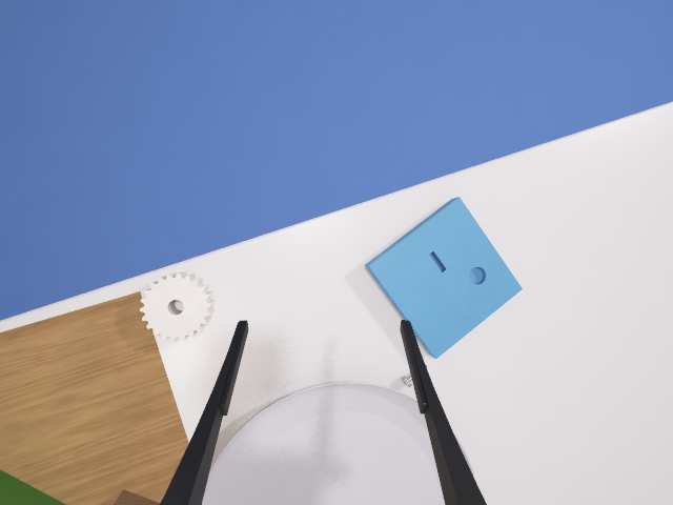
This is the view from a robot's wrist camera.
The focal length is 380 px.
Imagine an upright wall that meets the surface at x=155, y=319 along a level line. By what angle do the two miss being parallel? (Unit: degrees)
90 deg

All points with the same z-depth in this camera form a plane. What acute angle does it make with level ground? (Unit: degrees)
8 deg

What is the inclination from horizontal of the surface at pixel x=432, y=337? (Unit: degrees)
0 deg

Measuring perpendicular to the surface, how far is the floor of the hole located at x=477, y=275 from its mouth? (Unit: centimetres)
0.7 cm

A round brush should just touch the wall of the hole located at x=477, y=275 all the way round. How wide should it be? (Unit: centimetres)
1.8 cm

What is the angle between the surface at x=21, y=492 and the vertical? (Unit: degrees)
0 deg

